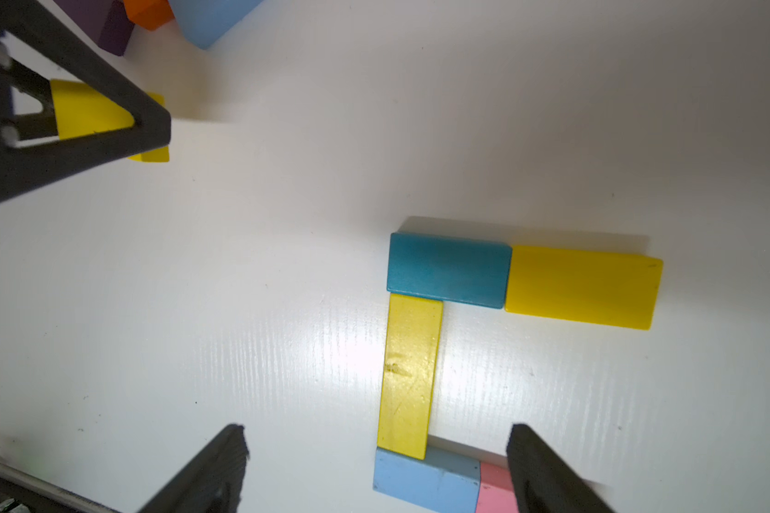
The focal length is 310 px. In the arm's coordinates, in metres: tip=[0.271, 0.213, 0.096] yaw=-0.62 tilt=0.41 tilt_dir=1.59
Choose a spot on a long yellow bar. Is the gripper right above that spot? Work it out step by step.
Long yellow bar: at (410, 377)
Where the gripper would land: (408, 352)
Error right in the picture ≈ 0.001 m
Error up in the picture ≈ -0.014 m
Picture right, in the arm's axes = (cos(yaw), sin(yaw)) = (cos(-0.62), sin(-0.62)) = (0.814, -0.581)
Picture up, in the arm's axes = (-sin(yaw), cos(yaw)) = (0.581, 0.814)
Move = error right × picture right + error up × picture up = 0.001 × (0.814, -0.581) + (-0.014) × (0.581, 0.814) = (-0.007, -0.012) m
Goal = tip + move = (0.271, 0.213) + (-0.007, -0.012) = (0.264, 0.201) m
Length of the move = √((-0.007)² + (-0.012)²) = 0.014 m
Lined up (within 0.02 m)? 0.014 < 0.02, so yes
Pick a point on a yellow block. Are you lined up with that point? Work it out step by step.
Yellow block: at (582, 286)
Where the gripper would land: (408, 352)
Error right in the picture ≈ 0.079 m
Error up in the picture ≈ 0.039 m
Picture right, in the arm's axes = (cos(yaw), sin(yaw)) = (cos(-0.62), sin(-0.62)) = (0.814, -0.581)
Picture up, in the arm's axes = (-sin(yaw), cos(yaw)) = (0.581, 0.814)
Move = error right × picture right + error up × picture up = 0.079 × (0.814, -0.581) + 0.039 × (0.581, 0.814) = (0.087, -0.014) m
Goal = tip + move = (0.271, 0.213) + (0.087, -0.014) = (0.358, 0.199) m
Length of the move = √(0.087² + (-0.014)²) = 0.088 m
Lined up (within 0.02 m)? 0.088 ≥ 0.02, so no
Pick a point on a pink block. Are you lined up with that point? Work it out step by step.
Pink block: at (499, 502)
Where the gripper would land: (408, 352)
Error right in the picture ≈ 0.051 m
Error up in the picture ≈ -0.074 m
Picture right, in the arm's axes = (cos(yaw), sin(yaw)) = (cos(-0.62), sin(-0.62)) = (0.814, -0.581)
Picture up, in the arm's axes = (-sin(yaw), cos(yaw)) = (0.581, 0.814)
Move = error right × picture right + error up × picture up = 0.051 × (0.814, -0.581) + (-0.074) × (0.581, 0.814) = (-0.001, -0.090) m
Goal = tip + move = (0.271, 0.213) + (-0.001, -0.090) = (0.270, 0.123) m
Length of the move = √((-0.001)² + (-0.090)²) = 0.090 m
Lined up (within 0.02 m)? 0.090 ≥ 0.02, so no
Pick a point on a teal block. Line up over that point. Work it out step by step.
Teal block: at (448, 269)
Where the gripper would land: (408, 352)
Error right in the picture ≈ 0.020 m
Error up in the picture ≈ 0.044 m
Picture right, in the arm's axes = (cos(yaw), sin(yaw)) = (cos(-0.62), sin(-0.62)) = (0.814, -0.581)
Picture up, in the arm's axes = (-sin(yaw), cos(yaw)) = (0.581, 0.814)
Move = error right × picture right + error up × picture up = 0.020 × (0.814, -0.581) + 0.044 × (0.581, 0.814) = (0.042, 0.024) m
Goal = tip + move = (0.271, 0.213) + (0.042, 0.024) = (0.313, 0.237) m
Length of the move = √(0.042² + 0.024²) = 0.048 m
Lined up already (within 0.02 m)? 0.048 ≥ 0.02, so no
